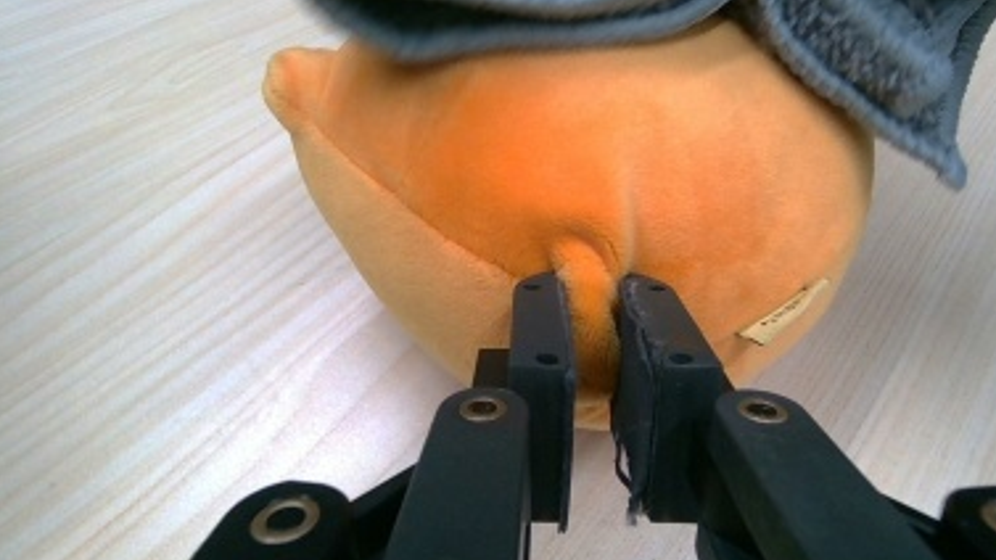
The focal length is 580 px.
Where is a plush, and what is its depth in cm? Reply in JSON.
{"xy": [603, 162], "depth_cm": 10.7}
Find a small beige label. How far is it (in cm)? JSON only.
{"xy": [778, 320], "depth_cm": 11.1}
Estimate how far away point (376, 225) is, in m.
0.111
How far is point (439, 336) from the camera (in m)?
0.113
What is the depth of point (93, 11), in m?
0.277
